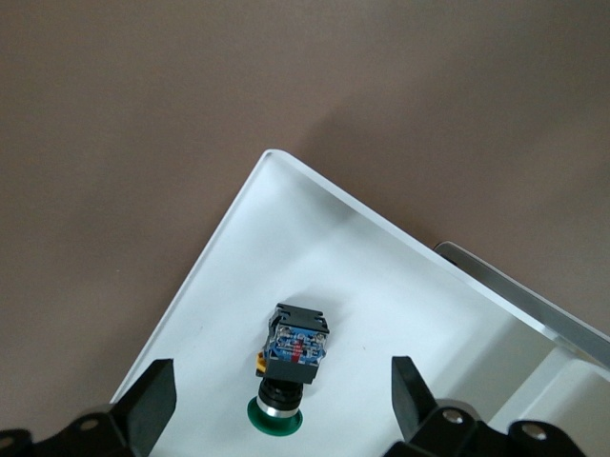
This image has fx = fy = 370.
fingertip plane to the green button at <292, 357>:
6 cm.
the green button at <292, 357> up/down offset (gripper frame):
Down 3 cm.
